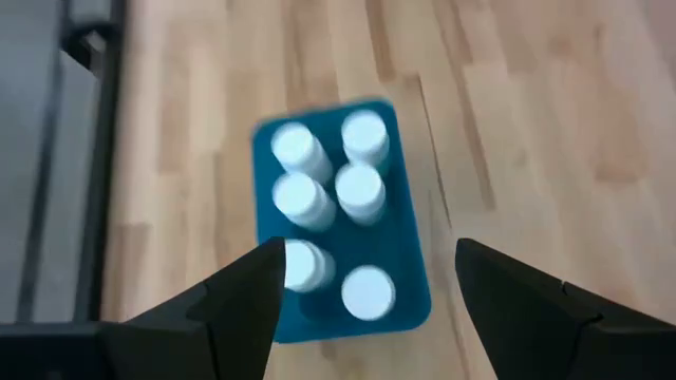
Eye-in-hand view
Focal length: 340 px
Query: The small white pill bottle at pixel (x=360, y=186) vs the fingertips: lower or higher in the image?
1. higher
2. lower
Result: 1. higher
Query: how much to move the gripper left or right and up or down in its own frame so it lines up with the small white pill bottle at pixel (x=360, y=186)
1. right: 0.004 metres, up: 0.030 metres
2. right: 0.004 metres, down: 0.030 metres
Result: 2. right: 0.004 metres, down: 0.030 metres
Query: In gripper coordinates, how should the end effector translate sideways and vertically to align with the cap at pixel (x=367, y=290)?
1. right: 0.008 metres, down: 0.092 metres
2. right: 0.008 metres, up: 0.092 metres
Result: 1. right: 0.008 metres, down: 0.092 metres
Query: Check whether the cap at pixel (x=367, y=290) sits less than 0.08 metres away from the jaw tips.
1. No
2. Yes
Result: 1. No
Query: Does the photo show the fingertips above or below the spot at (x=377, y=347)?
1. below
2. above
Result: 2. above
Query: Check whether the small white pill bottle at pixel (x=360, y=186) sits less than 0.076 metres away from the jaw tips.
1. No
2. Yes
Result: 1. No
